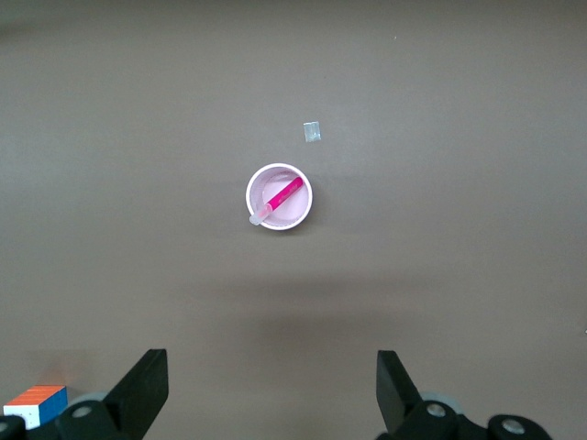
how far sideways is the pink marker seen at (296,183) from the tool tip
right by 1.0 cm
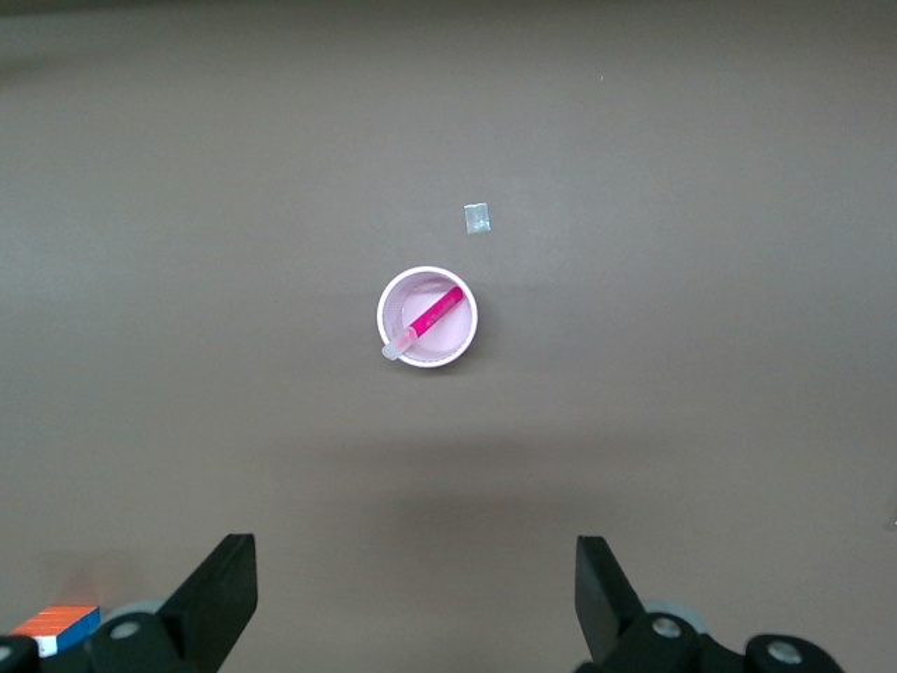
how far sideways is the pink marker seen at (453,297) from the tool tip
right by 1.0 cm
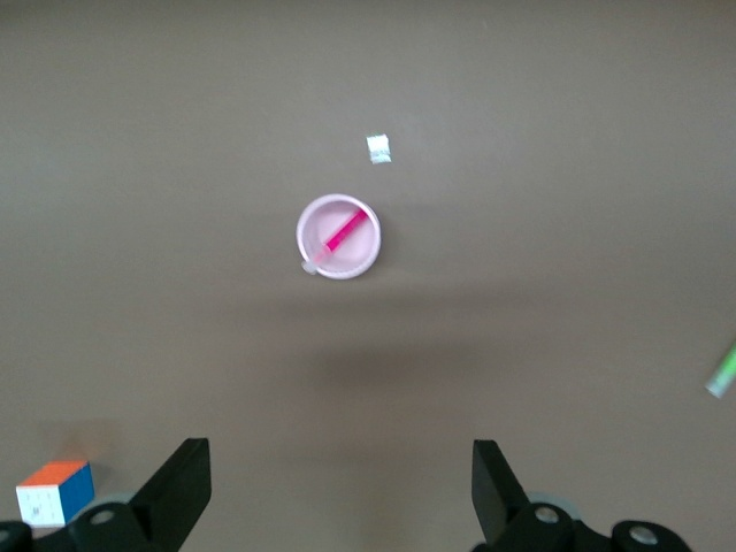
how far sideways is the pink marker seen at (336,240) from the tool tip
left by 3.1 cm
